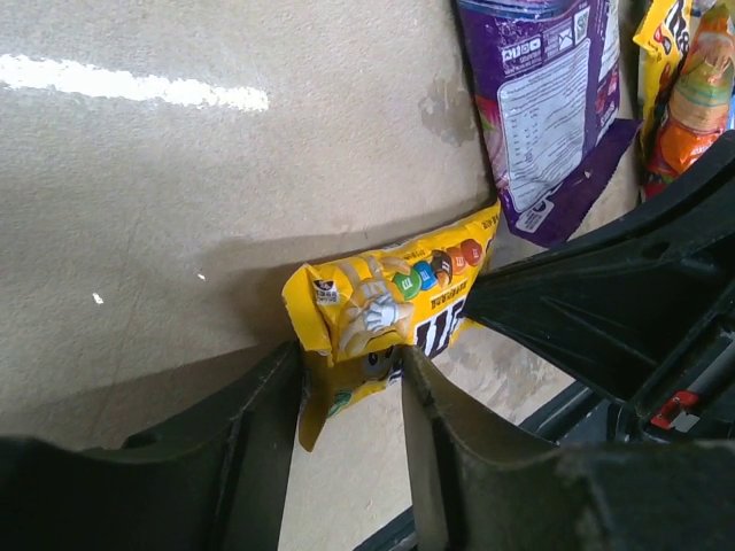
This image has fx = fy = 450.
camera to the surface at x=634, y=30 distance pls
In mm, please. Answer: 293 millimeters
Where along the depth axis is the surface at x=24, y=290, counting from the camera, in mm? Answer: 98 millimeters
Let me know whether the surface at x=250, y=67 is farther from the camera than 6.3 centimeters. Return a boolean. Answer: true
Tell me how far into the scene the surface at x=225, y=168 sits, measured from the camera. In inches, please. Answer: 4.9 inches
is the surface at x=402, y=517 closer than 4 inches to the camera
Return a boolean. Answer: false
